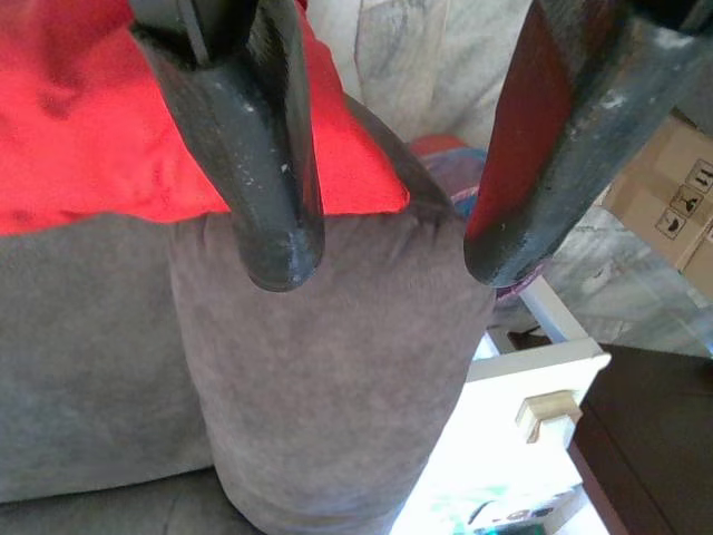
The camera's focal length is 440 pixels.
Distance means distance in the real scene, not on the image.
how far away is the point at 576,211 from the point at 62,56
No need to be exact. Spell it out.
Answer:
twelve inches
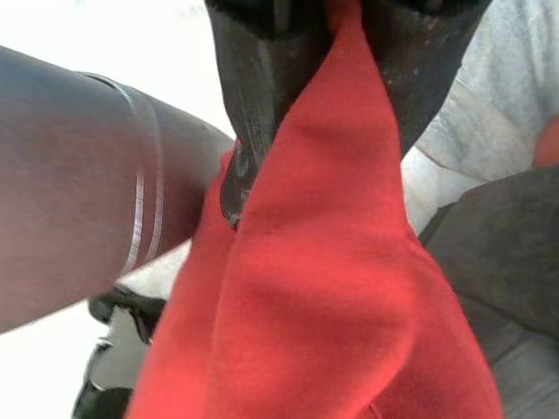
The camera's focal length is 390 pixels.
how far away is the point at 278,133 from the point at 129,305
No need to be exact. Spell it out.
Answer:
twenty-three inches
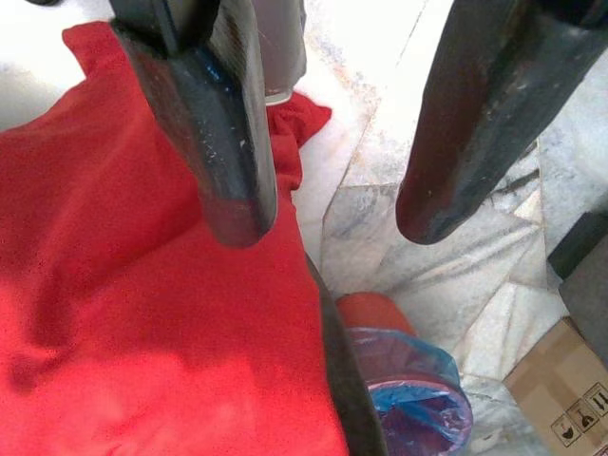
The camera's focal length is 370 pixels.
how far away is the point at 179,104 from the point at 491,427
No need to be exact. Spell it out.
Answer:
fifty-one inches
